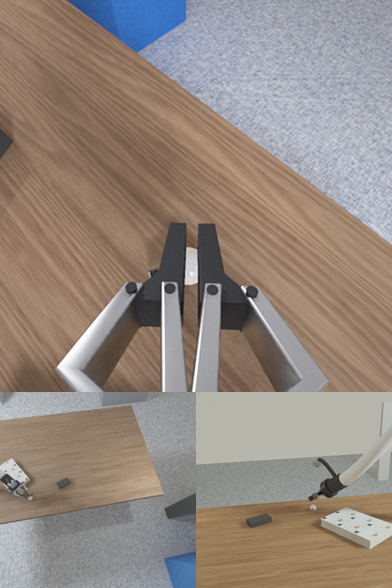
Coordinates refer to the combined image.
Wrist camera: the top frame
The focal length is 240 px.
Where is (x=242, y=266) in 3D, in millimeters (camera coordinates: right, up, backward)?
(33, -51, -180)

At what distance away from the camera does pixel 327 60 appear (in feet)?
4.566

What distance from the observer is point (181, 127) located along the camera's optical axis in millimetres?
223

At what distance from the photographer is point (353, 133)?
3.974 feet

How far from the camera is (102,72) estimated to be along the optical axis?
0.798 ft

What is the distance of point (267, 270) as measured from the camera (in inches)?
7.06

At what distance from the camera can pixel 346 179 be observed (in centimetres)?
111.3

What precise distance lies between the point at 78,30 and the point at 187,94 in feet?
0.494

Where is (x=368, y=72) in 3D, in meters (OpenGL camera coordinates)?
(0.935, 0.671, -1.373)

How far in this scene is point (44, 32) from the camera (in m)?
0.261

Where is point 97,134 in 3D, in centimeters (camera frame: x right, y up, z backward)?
(-8.9, 5.5, -21.5)

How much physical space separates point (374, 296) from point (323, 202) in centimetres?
7.4

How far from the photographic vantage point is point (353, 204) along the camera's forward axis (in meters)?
1.070

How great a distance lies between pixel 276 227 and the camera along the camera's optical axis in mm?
192
